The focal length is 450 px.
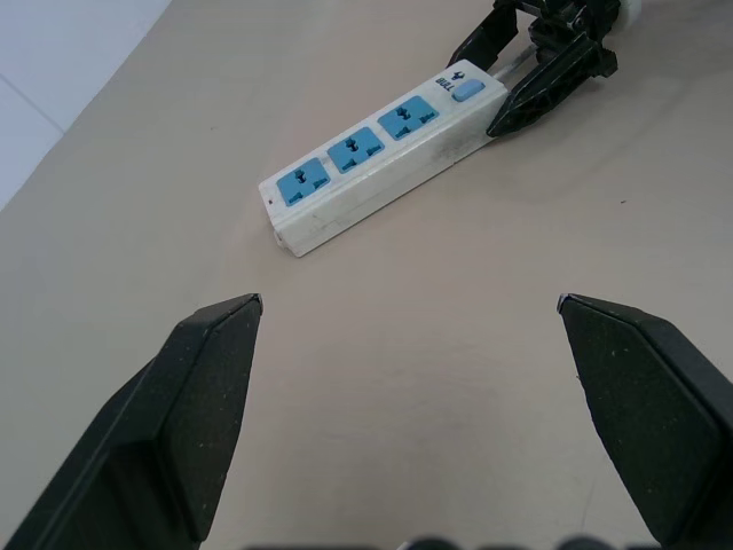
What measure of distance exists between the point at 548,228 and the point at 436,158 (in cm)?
9.1

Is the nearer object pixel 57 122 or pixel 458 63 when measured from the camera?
pixel 458 63

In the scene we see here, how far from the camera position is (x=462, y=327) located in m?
0.25

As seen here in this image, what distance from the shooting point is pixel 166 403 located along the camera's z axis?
0.06 meters

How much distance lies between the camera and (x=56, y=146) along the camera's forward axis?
63.2 centimetres

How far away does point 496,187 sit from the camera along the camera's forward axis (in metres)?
0.29

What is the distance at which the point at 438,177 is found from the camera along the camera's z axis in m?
0.32

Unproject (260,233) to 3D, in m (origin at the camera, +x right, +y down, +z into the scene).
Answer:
(-0.083, -0.034, 0.353)

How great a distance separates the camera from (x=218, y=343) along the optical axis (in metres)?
0.08

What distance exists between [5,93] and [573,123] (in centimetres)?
63.7

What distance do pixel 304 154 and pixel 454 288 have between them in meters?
0.20

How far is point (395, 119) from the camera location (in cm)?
31.4

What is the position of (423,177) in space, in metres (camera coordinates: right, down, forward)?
(0.039, -0.069, 0.315)

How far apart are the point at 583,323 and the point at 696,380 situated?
30 mm

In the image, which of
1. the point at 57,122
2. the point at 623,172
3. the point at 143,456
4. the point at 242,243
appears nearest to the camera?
the point at 143,456

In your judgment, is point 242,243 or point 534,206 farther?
point 242,243

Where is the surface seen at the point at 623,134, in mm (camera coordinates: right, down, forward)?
(159, -88, 277)

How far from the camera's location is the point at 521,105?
28.2 cm

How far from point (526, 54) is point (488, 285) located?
0.657ft

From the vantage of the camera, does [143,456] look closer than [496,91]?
Yes

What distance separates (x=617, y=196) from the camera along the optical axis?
0.843ft

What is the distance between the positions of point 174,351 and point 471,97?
0.912 ft

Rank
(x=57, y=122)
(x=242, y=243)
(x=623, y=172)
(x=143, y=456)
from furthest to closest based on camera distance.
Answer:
(x=57, y=122)
(x=242, y=243)
(x=623, y=172)
(x=143, y=456)
